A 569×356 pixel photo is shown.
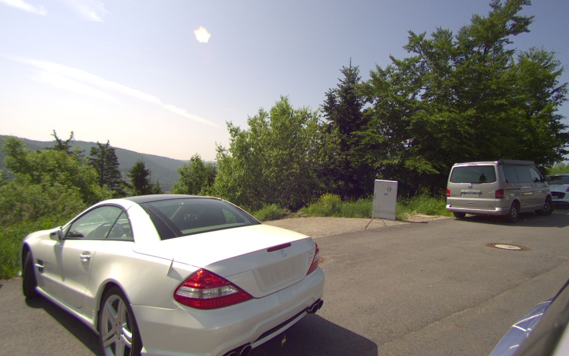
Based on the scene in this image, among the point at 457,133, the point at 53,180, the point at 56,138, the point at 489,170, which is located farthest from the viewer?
the point at 56,138

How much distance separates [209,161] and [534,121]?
2474cm

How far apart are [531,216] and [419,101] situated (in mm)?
6332

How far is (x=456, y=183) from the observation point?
10728 mm

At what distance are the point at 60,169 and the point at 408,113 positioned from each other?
16989mm

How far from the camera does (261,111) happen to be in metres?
17.3

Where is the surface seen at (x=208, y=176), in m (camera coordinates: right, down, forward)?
(-5.38, -0.08, 21.39)

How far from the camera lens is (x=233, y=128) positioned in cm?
1634

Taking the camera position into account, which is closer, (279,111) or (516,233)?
(516,233)

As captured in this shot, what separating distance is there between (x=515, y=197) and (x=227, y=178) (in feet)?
37.4

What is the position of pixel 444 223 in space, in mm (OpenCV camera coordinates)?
(5047, 1389, 9757)

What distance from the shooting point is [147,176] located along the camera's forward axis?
33.3 m

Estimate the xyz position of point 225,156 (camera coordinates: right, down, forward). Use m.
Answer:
(-3.63, -1.31, 18.73)

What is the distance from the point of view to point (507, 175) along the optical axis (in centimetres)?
985

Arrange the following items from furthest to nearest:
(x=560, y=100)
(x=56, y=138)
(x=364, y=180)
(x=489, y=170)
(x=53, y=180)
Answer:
(x=56, y=138) → (x=560, y=100) → (x=364, y=180) → (x=53, y=180) → (x=489, y=170)

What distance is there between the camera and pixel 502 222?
972 centimetres

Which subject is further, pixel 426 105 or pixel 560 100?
pixel 560 100

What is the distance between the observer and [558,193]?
13.8 meters

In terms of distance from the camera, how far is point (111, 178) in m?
53.5

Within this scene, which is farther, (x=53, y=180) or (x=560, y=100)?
(x=560, y=100)

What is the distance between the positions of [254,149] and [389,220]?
395 inches

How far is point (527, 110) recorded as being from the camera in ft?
61.1

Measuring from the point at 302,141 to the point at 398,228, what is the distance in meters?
6.79
